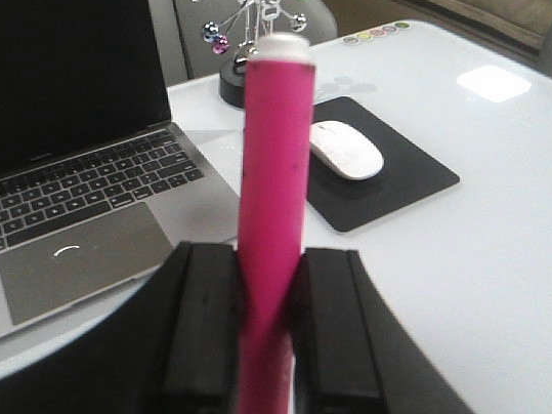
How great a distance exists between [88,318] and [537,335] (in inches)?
13.99

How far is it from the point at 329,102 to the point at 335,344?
0.598 meters

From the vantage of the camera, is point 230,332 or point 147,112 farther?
point 147,112

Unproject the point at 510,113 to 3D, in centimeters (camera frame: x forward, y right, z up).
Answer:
(64.6, 30.1, 12.0)

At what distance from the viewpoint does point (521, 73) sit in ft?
2.375

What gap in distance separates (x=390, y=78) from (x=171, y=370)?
0.692 m

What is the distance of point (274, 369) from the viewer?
0.115 metres

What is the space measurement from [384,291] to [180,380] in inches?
14.91

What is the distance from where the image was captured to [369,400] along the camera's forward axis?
7.5 centimetres

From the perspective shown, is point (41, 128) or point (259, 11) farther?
point (259, 11)

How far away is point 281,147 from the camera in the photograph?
9.9 cm

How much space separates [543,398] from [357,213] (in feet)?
0.696

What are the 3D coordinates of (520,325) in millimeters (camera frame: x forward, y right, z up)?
(415, 195, -94)

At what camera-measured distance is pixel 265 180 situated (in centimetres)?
10.1

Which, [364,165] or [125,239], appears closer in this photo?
[125,239]

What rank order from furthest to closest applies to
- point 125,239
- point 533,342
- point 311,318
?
point 125,239
point 533,342
point 311,318

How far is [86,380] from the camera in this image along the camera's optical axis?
0.069m

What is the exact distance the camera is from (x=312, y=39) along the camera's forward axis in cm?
82.4

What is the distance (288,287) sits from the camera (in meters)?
0.111

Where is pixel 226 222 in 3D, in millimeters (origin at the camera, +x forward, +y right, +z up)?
(480, -47, -15)

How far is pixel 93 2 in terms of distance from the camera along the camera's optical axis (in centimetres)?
49.7

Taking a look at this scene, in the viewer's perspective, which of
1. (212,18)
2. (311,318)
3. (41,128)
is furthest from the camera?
(212,18)

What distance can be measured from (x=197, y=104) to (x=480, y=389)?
0.460m
